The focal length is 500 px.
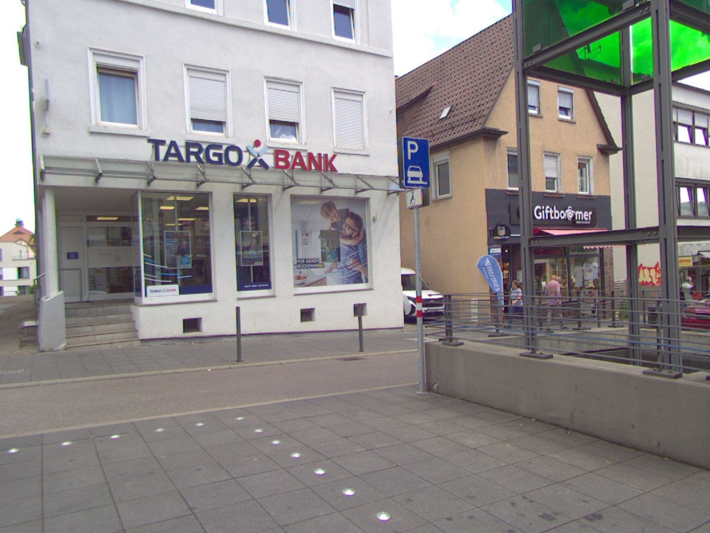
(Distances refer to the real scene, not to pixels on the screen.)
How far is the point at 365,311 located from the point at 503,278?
7299mm

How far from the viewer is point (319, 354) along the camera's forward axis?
993 centimetres

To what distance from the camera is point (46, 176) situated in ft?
32.5

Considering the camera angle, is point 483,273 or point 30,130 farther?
point 483,273

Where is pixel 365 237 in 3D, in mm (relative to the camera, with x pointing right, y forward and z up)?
(288, 14497, 810)

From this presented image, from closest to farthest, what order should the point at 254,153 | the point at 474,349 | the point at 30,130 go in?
the point at 474,349 < the point at 30,130 < the point at 254,153

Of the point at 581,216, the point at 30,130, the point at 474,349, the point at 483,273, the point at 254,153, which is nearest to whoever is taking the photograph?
the point at 474,349

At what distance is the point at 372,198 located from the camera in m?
14.5

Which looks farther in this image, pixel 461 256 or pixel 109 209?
pixel 461 256

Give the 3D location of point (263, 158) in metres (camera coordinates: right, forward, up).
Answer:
(-2.37, 12.60, 2.65)

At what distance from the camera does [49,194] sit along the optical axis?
1009cm

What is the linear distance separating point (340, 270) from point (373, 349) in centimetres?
376

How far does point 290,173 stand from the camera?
12.9 meters

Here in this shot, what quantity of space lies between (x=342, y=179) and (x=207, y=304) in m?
5.02

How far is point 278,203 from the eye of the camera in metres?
12.8

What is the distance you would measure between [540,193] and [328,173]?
9.47 m

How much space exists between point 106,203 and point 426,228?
11.4 m

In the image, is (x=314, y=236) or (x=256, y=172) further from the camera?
(x=314, y=236)

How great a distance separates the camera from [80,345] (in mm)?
10069

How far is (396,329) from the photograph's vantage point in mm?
14288

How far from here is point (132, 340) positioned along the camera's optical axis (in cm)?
1080

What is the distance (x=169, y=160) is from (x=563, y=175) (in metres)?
14.8

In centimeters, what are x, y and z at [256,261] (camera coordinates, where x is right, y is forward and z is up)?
(-257, 1279, 13)
